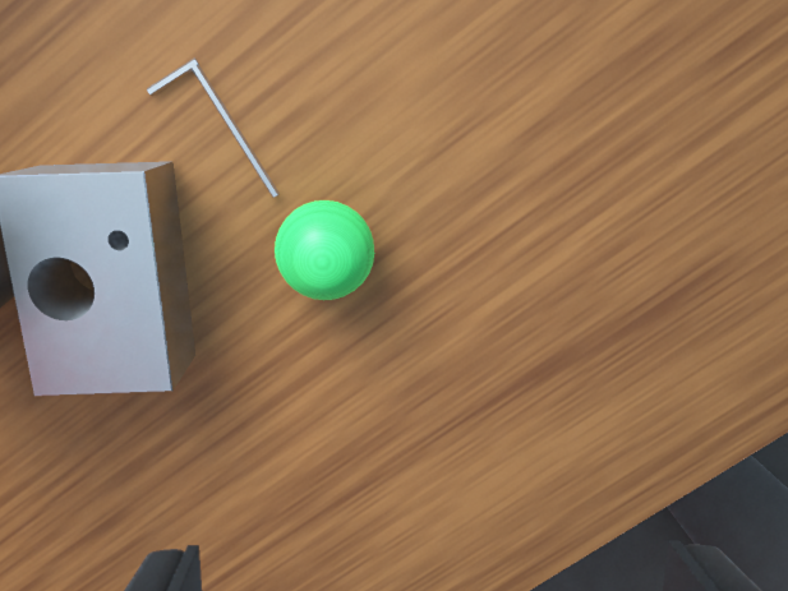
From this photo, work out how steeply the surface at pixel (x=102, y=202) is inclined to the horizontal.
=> 0°
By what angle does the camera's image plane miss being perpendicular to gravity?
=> 17°
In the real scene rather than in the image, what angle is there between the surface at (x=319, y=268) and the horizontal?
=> 8°
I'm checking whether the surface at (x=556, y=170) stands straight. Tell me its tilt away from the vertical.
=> 90°
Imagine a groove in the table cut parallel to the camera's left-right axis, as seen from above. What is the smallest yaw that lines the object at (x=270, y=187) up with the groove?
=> 60°
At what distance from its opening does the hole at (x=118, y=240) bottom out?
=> 0.6 in
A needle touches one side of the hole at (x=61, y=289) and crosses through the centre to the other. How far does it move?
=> 1.0 in
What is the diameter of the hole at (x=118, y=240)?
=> 0.3 in
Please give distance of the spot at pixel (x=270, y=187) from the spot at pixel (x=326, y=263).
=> 2.0 in
